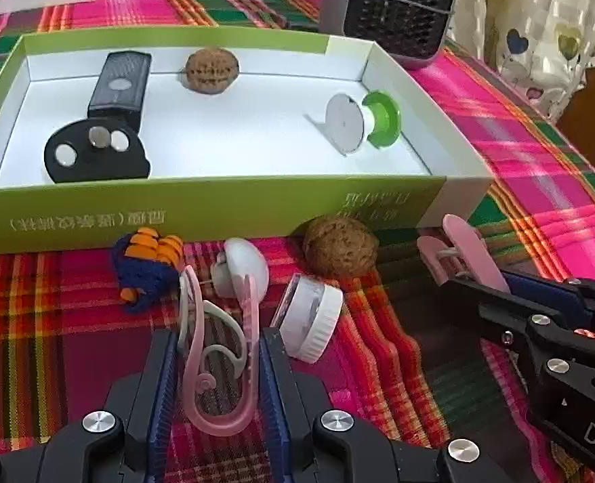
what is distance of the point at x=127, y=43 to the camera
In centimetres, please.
About 21.7 centimetres.

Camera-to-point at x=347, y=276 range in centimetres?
Around 16.1 centimetres.

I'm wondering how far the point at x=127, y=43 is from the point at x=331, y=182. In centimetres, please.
I'd say 16.1 centimetres.

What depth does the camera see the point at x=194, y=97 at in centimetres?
Roughly 23.1 centimetres from the viewpoint.

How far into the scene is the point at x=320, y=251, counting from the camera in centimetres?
The depth is 15.6 centimetres.

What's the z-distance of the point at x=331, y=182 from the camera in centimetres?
Maybe 15.7 centimetres.

